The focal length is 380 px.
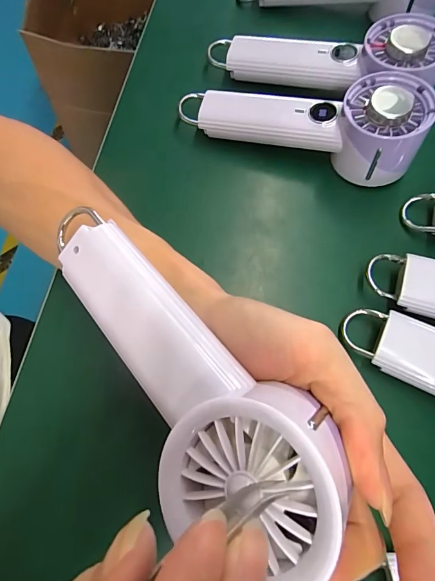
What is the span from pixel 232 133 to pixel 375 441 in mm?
256

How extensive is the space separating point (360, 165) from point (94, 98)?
76.9cm

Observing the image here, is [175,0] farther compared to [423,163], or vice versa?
[175,0]

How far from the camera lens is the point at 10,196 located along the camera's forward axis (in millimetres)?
251

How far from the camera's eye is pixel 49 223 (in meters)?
0.25

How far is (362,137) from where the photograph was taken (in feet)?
0.90

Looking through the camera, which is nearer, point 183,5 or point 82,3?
point 183,5

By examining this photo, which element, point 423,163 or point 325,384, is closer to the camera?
point 325,384

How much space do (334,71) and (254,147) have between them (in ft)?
0.30

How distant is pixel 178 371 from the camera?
160mm

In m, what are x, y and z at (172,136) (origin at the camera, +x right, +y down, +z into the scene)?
(-0.043, -0.146, 0.341)

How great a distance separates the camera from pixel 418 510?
0.16 metres

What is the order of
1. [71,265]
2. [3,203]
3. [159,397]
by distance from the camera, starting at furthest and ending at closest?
1. [3,203]
2. [71,265]
3. [159,397]

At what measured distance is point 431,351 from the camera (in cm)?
25.6

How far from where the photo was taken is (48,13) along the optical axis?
1058 mm

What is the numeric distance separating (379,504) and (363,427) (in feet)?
0.08

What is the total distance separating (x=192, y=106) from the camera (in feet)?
1.05

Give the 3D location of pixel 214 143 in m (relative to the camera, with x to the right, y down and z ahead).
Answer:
(-0.003, -0.135, 0.333)

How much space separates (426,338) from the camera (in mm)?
260

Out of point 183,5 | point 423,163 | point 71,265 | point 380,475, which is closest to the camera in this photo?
point 380,475

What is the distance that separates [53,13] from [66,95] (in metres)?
0.46

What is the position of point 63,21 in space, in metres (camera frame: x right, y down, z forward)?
(-0.480, -0.836, 1.074)

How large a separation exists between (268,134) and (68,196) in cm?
16.9
